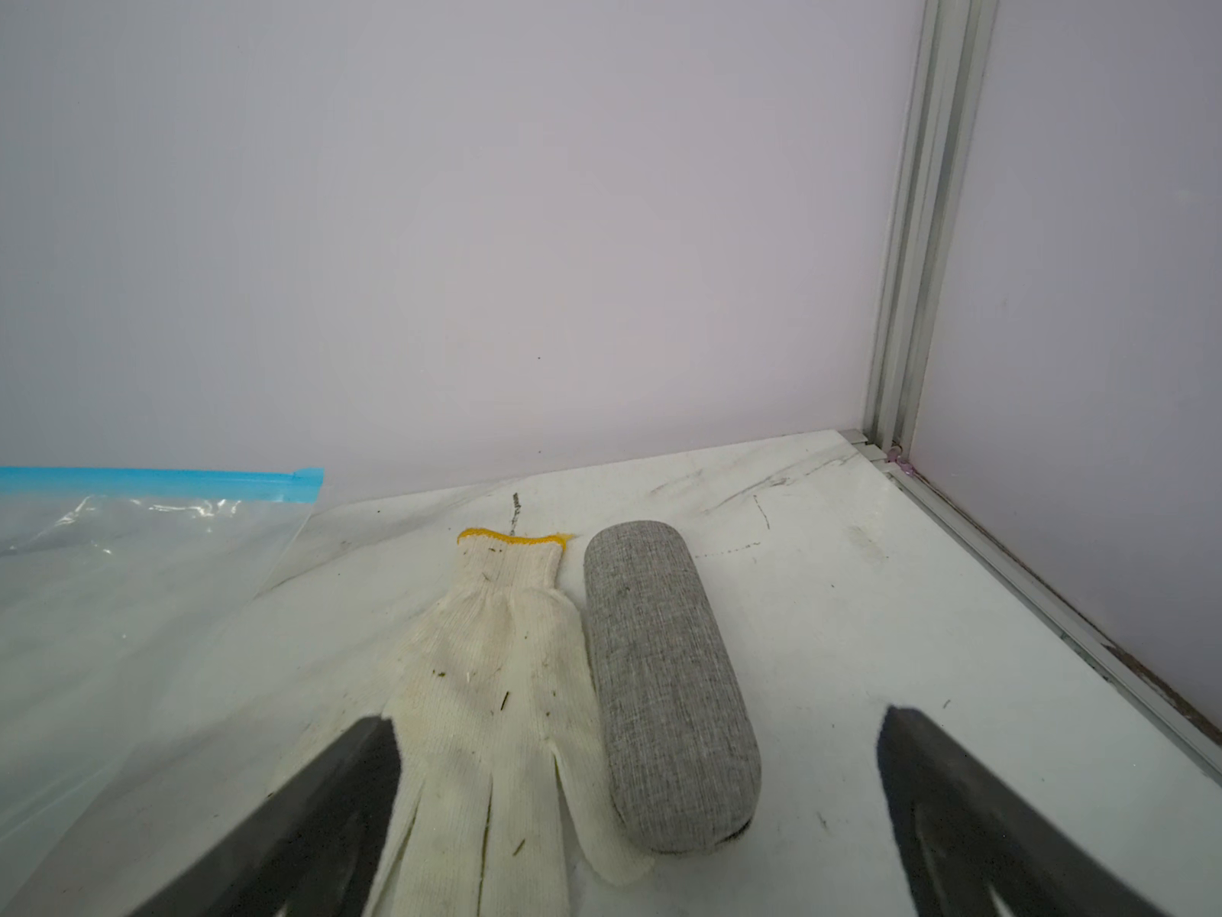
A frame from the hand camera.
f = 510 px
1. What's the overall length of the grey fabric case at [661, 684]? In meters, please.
0.151 m
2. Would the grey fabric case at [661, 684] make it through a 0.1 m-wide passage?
yes
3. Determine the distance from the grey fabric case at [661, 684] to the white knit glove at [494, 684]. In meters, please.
0.087 m
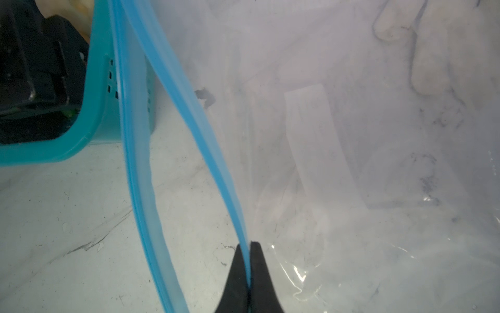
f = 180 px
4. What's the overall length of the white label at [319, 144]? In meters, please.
0.121 m
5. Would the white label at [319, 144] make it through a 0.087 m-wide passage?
yes
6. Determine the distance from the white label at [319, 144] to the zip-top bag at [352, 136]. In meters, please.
0.035 m
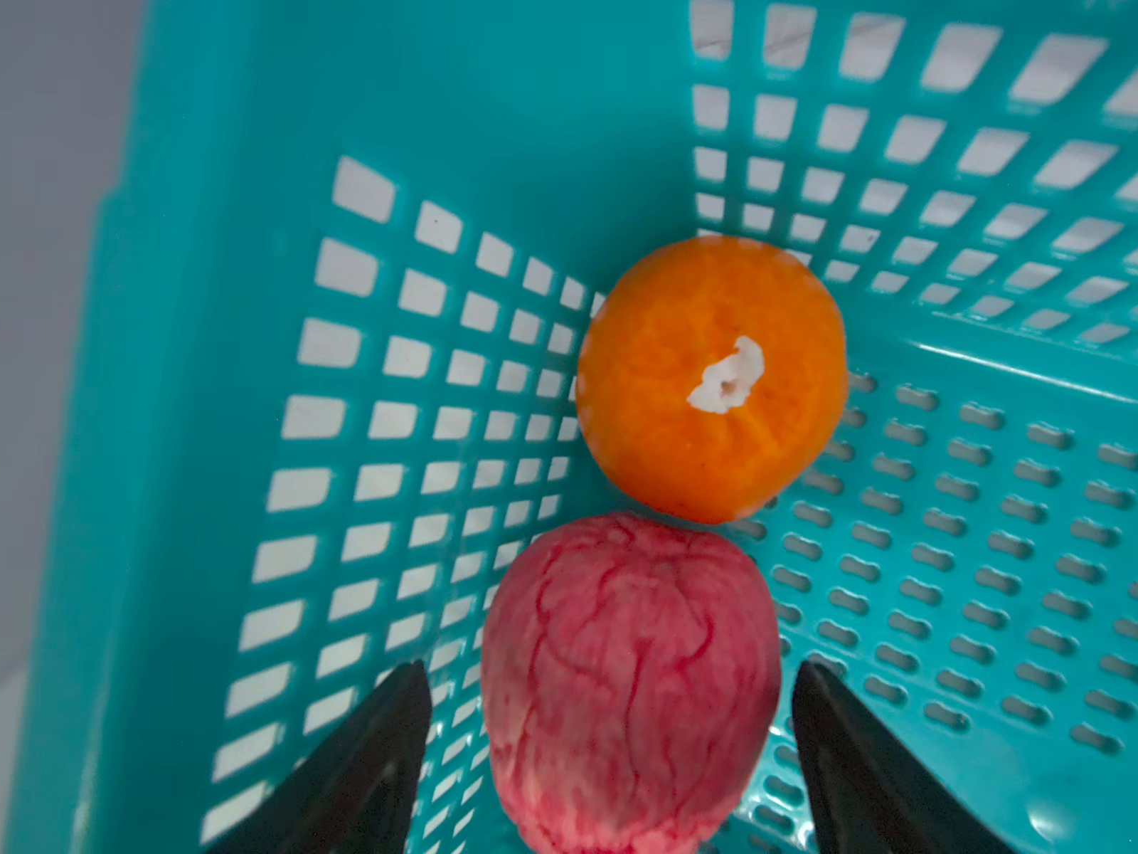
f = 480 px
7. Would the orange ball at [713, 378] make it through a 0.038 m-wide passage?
no
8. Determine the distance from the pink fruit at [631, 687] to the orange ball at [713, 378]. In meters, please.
0.060 m
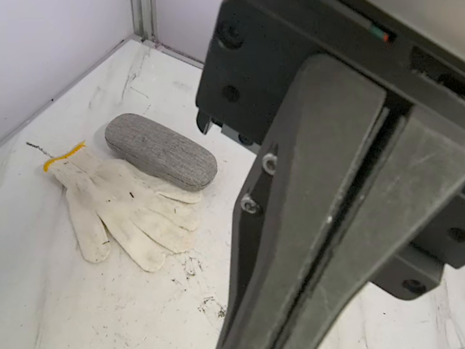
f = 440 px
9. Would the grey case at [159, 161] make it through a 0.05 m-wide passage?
no
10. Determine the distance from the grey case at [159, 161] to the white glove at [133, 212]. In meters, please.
0.072 m
